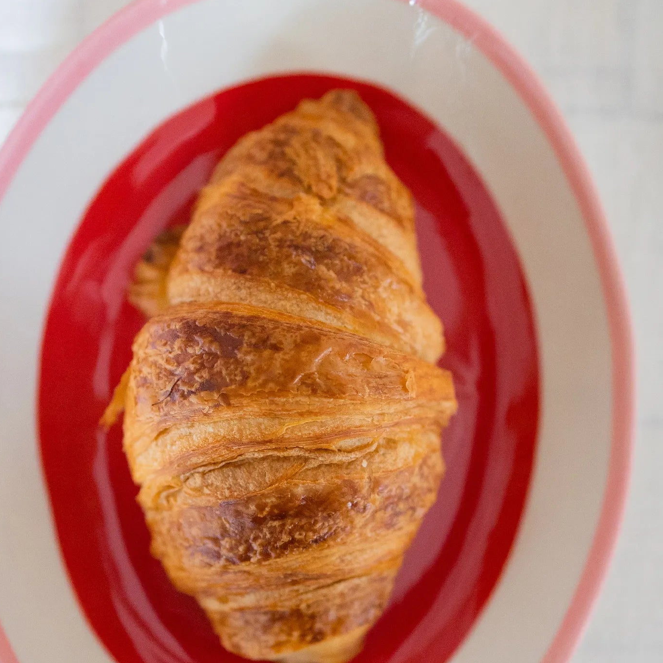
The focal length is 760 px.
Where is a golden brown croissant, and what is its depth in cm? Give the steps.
Location: (289, 391)
Edge pixels: (275, 656), (302, 104)
Apparent span = sqrt((302 - 275)**2 + (656 - 104)**2) = 553 px
Actual span ~ 14.2 cm
Depth = focal length * actual span / apparent span = 760 * 14.2 / 553 = 19.5 cm
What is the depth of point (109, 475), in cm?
23.4
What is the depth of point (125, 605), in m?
0.232
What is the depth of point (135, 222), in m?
0.232
